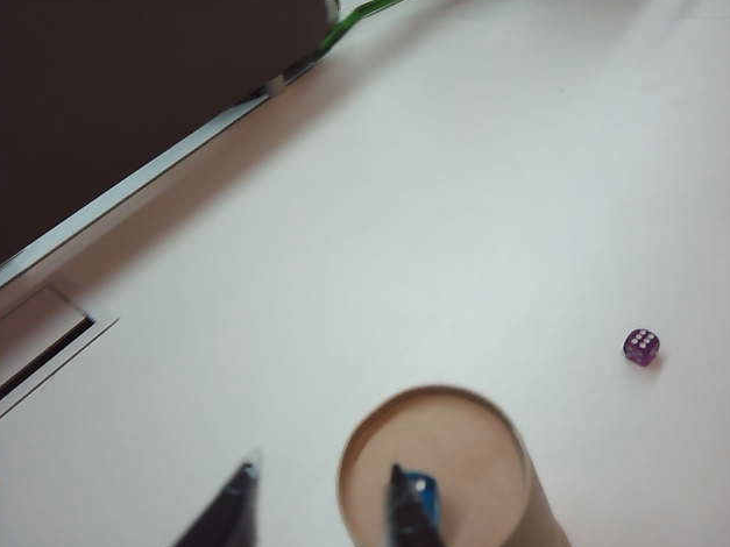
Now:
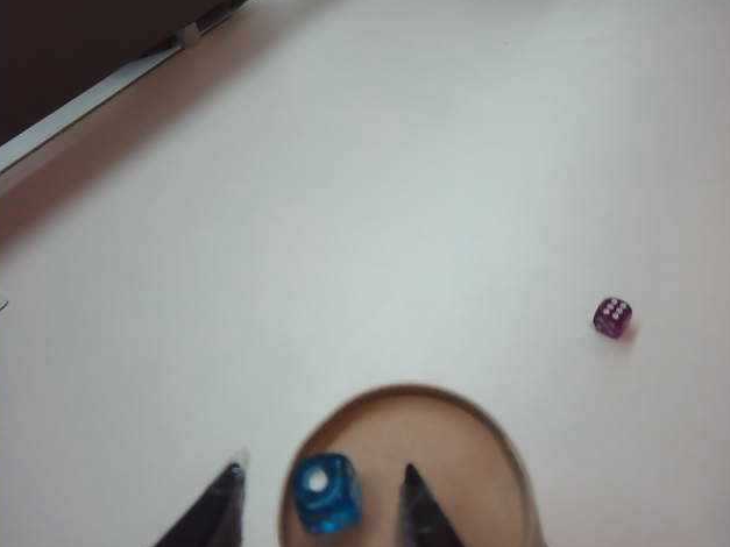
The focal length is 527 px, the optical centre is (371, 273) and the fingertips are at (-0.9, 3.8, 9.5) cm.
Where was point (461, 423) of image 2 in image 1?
[480, 416]
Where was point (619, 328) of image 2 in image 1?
[647, 357]
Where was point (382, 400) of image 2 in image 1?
[416, 399]
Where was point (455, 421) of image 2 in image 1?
[475, 415]
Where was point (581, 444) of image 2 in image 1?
[603, 457]
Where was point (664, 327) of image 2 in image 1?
[691, 358]
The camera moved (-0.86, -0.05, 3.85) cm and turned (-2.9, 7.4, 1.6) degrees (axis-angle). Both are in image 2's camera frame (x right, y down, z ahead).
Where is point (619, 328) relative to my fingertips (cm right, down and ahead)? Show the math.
Same point in image 1: (647, 357)
Lens distortion: small
Without the rotation = (647, 357) rotated by (2.9, -7.4, -1.6) degrees = (566, 320)
Shift in x = 566 - 619 = -53 px
Pixels from centre = 566 - 371 = 195 px
Depth = (focal length * move right - pixels from centre * move ahead) / shift = (527 * (-0.86) - 195 * 3.85) / (-53) = (-453.22 - 750.75) / (-53) = -1203.97 / (-53) = 22.7 cm
Right of the camera = (x - centre x) * depth / focal length = (619 - 371) * 22.7 / 527 = 10.7 cm
Down from the camera = (y - centre y) * depth / focal length = (328 - 273) * 22.7 / 527 = 2.4 cm
From the fingertips = (right, down, depth) - fingertips = (10.7, 2.4, 22.7) - (-0.9, 3.8, 9.5) = (11.6, -1.4, 13.2) cm
Between the fingers? no
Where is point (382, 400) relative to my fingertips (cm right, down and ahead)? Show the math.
Same point in image 1: (416, 399)
Lens distortion: small
Without the rotation = (416, 399) rotated by (2.9, -7.4, -1.6) degrees = (351, 370)
Shift in x = 351 - 382 = -31 px
Pixels from centre = 351 - 371 = -20 px
Depth = (focal length * move right - pixels from centre * move ahead) / shift = (527 * (-0.86) - (-20) * 3.85) / (-31) = (-453.22 - (-77)) / (-31) = -376.22 / (-31) = 12.1 cm
Right of the camera = (x - centre x) * depth / focal length = (382 - 371) * 12.1 / 527 = 0.3 cm
Down from the camera = (y - centre y) * depth / focal length = (400 - 273) * 12.1 / 527 = 2.9 cm
From the fingertips = (right, down, depth) - fingertips = (0.3, 2.9, 12.1) - (-0.9, 3.8, 9.5) = (1.2, -0.9, 2.6) cm
Between the fingers? no
